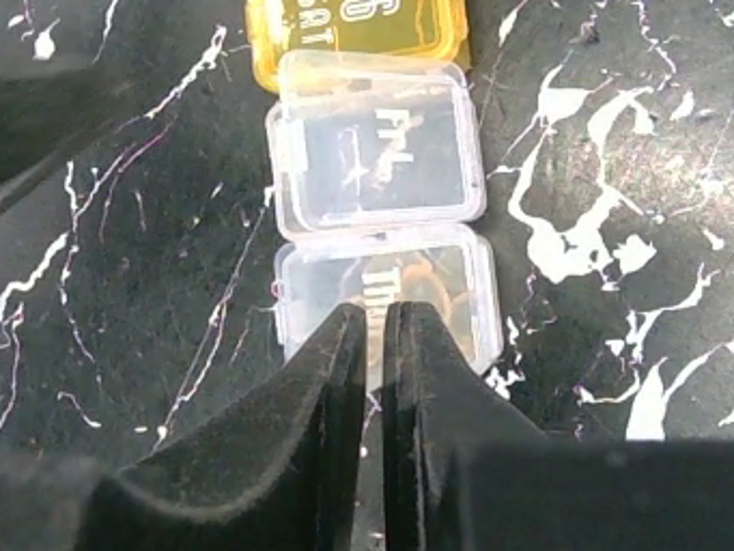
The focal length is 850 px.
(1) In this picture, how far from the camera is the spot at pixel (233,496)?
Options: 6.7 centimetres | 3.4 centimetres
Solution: 6.7 centimetres
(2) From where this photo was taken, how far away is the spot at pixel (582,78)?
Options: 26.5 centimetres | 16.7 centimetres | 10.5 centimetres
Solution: 16.7 centimetres
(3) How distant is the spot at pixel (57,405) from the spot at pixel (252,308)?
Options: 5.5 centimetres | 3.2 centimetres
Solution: 5.5 centimetres
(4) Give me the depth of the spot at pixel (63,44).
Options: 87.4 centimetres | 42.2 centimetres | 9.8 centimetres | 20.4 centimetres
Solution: 20.4 centimetres
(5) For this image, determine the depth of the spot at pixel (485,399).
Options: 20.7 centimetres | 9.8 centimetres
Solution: 9.8 centimetres
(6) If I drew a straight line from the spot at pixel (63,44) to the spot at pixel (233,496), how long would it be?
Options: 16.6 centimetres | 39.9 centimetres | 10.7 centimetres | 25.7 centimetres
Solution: 16.6 centimetres
